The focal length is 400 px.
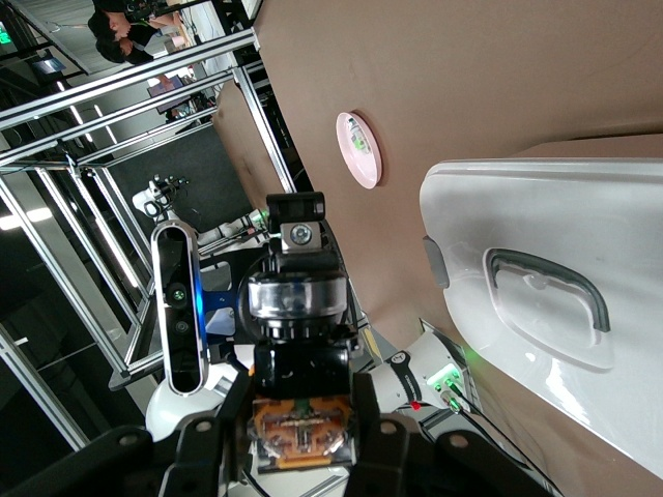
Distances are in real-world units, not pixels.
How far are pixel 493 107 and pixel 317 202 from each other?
1.364ft

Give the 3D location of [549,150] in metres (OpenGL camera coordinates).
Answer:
(0.218, 0.101, -0.403)

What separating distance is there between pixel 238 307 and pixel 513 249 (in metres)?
0.243

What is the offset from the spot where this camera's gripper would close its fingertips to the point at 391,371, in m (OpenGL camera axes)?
(0.150, -0.237, -0.819)

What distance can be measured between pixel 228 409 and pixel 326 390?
34 mm

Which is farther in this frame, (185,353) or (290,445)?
(185,353)

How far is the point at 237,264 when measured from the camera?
24.4 cm

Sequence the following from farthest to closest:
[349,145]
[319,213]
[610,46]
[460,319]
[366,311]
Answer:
[366,311] > [349,145] > [460,319] > [610,46] > [319,213]

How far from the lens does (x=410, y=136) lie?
0.717 metres

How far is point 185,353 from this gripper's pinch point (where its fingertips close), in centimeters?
7.6

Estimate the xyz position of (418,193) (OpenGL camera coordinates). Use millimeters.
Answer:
(164, 112, -786)

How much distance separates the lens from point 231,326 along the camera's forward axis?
216 millimetres

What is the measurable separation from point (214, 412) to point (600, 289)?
0.866 feet

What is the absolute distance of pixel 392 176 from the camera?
0.858 m

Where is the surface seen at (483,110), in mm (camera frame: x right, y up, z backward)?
(194, 182, -519)

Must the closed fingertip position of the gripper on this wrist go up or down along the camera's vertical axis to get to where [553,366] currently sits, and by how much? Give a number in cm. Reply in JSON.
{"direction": "down", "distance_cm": 4.4}

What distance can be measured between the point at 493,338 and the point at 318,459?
34.9cm

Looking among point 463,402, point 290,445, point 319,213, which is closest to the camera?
point 290,445

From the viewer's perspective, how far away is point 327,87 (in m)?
0.970

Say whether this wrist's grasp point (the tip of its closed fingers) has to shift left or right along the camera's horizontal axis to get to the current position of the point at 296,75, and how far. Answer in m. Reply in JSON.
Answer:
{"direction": "left", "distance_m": 0.096}

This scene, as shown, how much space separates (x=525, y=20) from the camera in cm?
40.5

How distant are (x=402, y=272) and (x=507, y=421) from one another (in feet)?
1.386

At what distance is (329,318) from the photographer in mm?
146

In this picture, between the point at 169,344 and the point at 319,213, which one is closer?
the point at 319,213

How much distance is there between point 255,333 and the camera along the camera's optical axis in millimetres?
210

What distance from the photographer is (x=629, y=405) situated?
0.288 meters

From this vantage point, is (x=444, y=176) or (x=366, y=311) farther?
(x=366, y=311)
